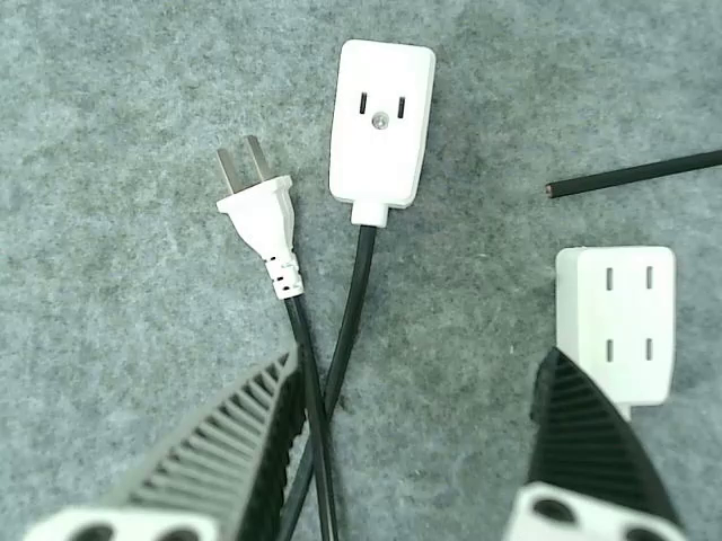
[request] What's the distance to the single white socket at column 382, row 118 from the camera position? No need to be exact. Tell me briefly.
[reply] Somewhere near 147 millimetres.
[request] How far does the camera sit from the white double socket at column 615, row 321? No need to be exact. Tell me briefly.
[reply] Roughly 146 millimetres from the viewpoint.
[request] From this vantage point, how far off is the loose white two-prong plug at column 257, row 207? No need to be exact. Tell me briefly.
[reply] Maybe 150 millimetres.
